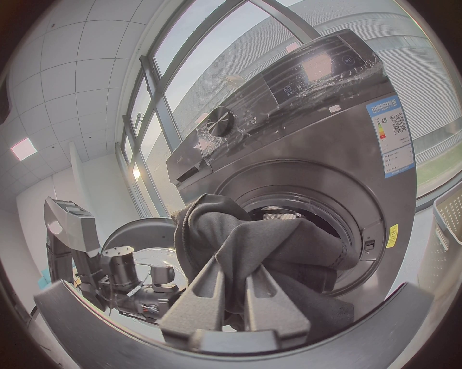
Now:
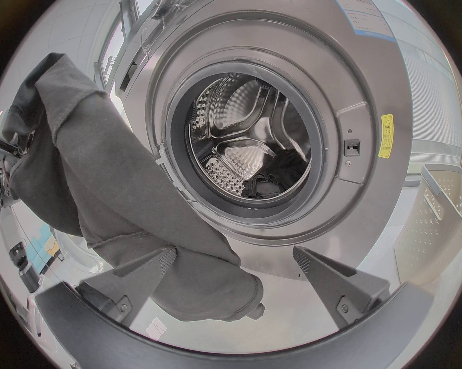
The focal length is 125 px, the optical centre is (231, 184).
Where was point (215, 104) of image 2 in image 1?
hidden
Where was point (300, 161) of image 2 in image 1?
hidden
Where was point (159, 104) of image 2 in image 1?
hidden
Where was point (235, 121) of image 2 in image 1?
hidden
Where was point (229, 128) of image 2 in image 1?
hidden
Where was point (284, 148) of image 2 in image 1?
hidden
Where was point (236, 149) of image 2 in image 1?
[274, 216]
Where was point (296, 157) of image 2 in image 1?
hidden
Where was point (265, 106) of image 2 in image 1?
hidden
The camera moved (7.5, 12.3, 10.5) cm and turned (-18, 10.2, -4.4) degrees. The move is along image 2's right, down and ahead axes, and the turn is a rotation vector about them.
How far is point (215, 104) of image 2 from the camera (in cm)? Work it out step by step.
Match in image 1: hidden, so can't triangulate
Estimated depth ≈ 47.1 cm
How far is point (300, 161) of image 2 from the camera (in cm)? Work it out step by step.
Match in image 1: hidden, so can't triangulate
Estimated depth ≈ 37.1 cm
